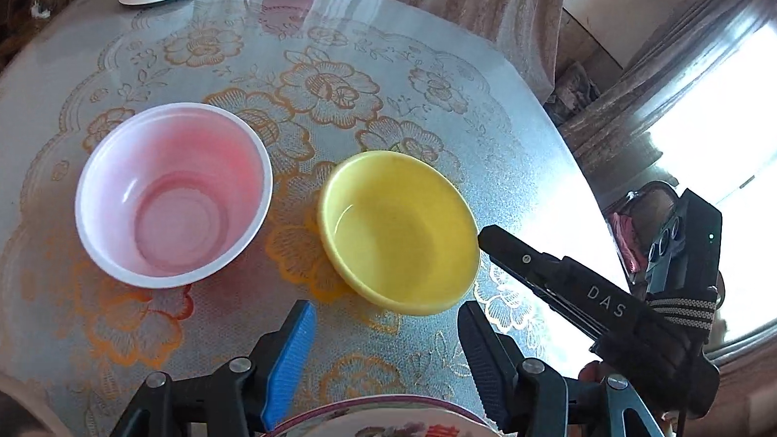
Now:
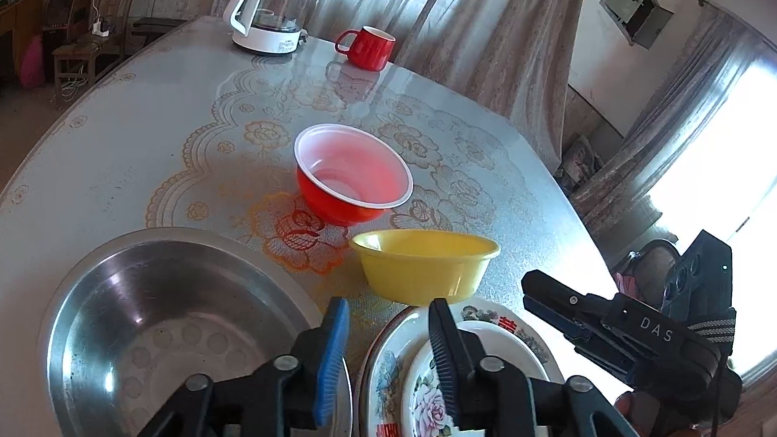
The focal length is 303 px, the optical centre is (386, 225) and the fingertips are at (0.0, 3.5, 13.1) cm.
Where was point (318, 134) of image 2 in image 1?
[137, 130]
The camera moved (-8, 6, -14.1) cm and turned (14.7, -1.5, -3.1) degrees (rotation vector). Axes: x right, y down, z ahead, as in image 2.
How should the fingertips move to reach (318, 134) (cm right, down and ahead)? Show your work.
Same point in image 1: (137, 130)
Lens distortion: too large to triangulate
Depth by eye ≈ 27.9 cm
Right of the camera ≈ -6.5 cm
Down from the camera ≈ -8.8 cm
From the fingertips = (right, down, depth) - fingertips = (-6.5, -8.8, 27.9) - (0.0, 3.5, 13.1) = (-6.5, -12.3, 14.8) cm
Between the fingers? no
